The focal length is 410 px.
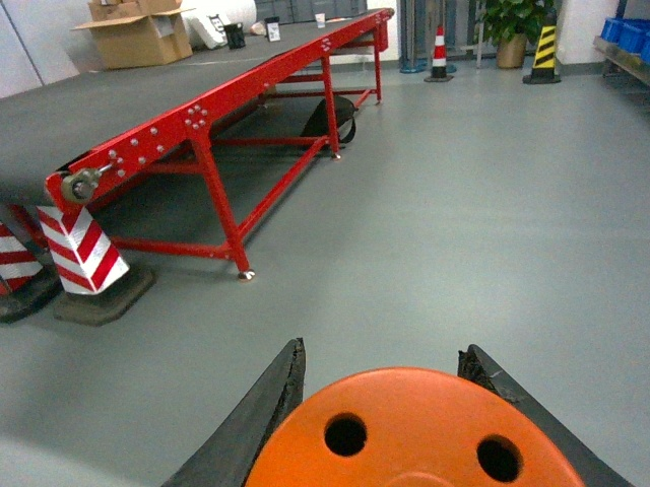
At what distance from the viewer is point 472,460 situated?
0.06m

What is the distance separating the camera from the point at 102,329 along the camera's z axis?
1712 millimetres

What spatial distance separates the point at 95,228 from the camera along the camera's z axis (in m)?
1.73

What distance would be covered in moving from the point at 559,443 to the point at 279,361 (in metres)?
0.06

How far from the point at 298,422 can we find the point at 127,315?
193.7 centimetres

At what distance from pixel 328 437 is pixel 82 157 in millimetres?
1231

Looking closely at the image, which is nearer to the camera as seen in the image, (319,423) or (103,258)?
(319,423)

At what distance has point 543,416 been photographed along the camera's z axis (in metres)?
0.07

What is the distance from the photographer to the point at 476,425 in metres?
0.06

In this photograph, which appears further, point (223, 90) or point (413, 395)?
point (223, 90)

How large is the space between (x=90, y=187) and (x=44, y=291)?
118.2 cm

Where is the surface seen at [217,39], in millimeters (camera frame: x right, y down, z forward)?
(-736, -1384, 2612)

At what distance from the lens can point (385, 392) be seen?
68mm

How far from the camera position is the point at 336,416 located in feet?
0.22

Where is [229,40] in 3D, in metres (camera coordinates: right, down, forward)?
(-0.628, -1.302, 2.470)

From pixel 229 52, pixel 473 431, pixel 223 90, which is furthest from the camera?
pixel 229 52

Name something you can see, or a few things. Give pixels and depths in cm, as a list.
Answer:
- orange cap (406, 431): 6.4 cm

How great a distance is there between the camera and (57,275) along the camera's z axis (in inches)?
77.51
